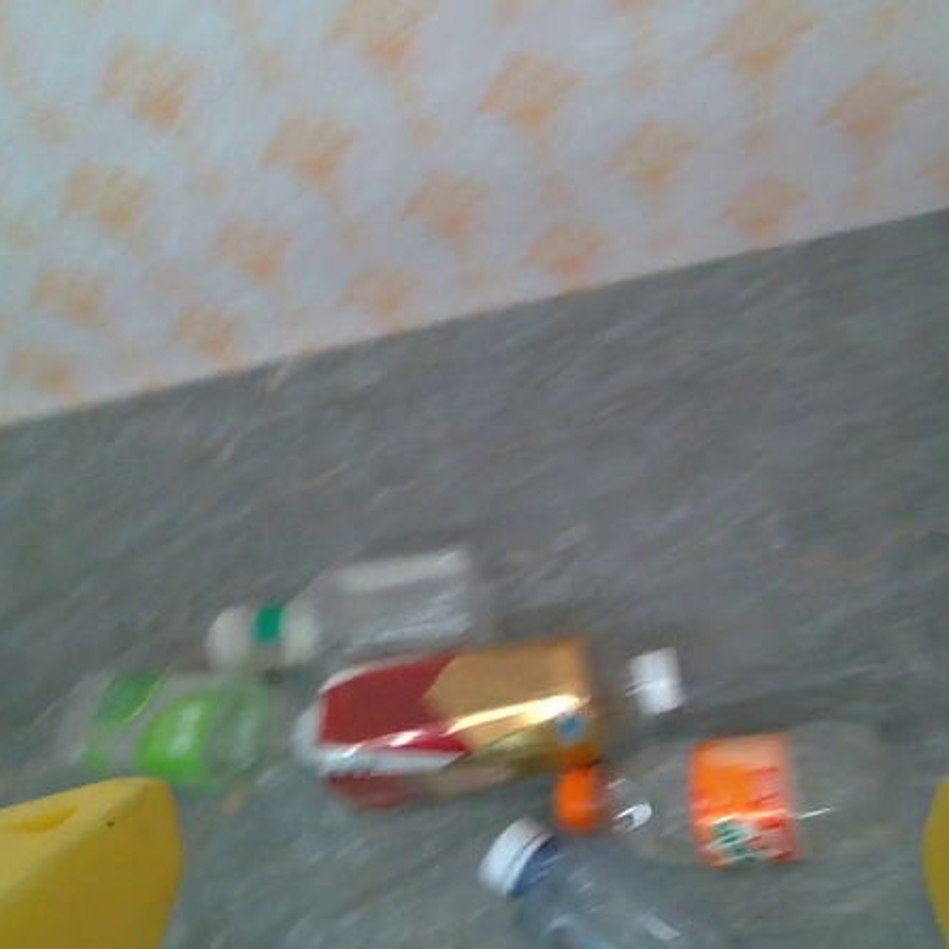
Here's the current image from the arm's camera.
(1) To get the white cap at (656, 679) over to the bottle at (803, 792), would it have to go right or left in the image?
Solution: right
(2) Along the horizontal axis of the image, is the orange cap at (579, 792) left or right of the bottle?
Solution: left
